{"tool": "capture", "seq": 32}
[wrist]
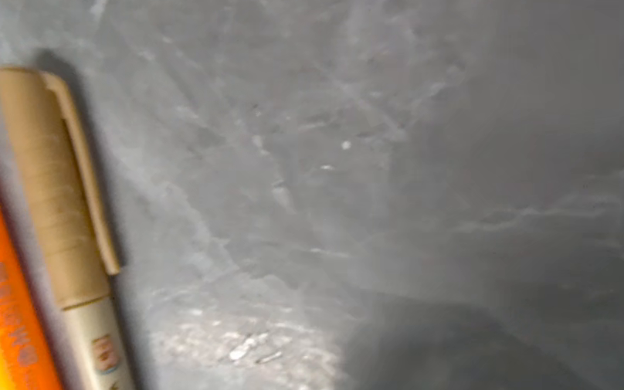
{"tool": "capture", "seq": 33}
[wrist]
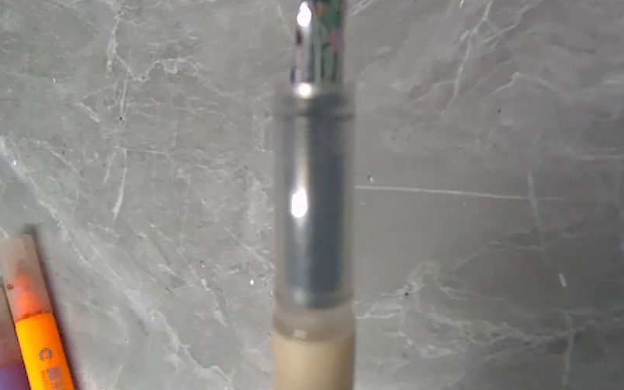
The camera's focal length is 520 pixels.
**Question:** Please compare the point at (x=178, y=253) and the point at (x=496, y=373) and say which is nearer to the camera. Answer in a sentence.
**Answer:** Measured from the camera, the closer of the point at (x=178, y=253) and the point at (x=496, y=373) is the point at (x=496, y=373).

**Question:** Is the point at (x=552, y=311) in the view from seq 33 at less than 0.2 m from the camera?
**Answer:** yes

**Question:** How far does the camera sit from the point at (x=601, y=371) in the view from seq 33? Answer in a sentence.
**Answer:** Measured from the camera, the point at (x=601, y=371) in the view from seq 33 is 0.146 m away.

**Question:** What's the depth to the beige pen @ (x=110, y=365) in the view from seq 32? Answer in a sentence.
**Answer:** The range from the camera to the beige pen @ (x=110, y=365) in the view from seq 32 is 0.128 m.

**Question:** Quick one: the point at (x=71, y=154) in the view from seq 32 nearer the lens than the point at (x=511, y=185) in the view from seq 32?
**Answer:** no

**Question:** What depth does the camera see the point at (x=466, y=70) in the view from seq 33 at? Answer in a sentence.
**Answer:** Measured from the camera, the point at (x=466, y=70) in the view from seq 33 is 0.169 m away.

